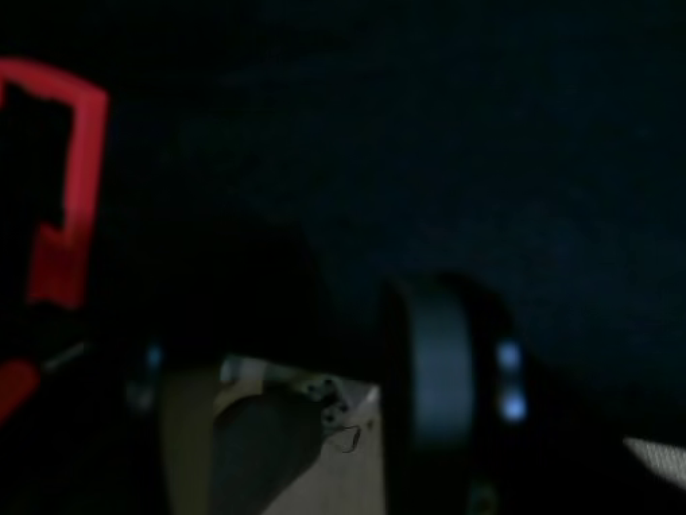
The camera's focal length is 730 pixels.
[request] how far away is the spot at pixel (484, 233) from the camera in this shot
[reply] I'd say 0.138 m.
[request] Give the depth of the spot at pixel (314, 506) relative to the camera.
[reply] It's 1.105 m away.
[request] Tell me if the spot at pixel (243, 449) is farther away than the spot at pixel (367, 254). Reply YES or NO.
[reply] YES
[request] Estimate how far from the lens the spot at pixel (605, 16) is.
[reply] About 0.122 m from the camera.
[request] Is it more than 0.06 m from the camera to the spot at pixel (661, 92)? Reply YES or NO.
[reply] YES
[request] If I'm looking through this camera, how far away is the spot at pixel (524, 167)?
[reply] Estimated at 0.133 m.
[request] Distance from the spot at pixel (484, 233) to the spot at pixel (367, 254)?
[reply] Roughly 0.025 m in a straight line.
